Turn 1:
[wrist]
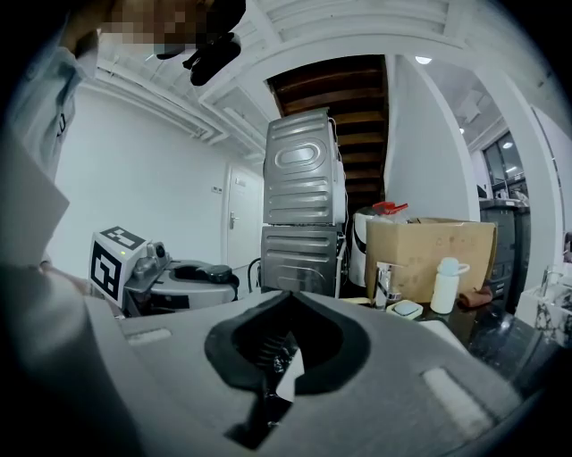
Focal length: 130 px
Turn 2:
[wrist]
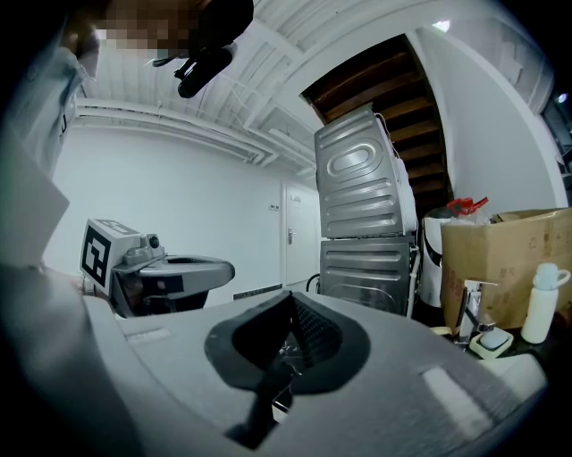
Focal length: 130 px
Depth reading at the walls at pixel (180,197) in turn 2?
about 156.8 cm
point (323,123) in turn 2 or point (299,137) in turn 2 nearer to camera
point (323,123) in turn 2
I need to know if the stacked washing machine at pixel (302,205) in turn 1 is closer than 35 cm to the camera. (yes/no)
no
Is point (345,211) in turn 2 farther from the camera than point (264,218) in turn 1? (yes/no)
no
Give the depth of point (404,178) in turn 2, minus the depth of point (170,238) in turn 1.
-88.6 cm
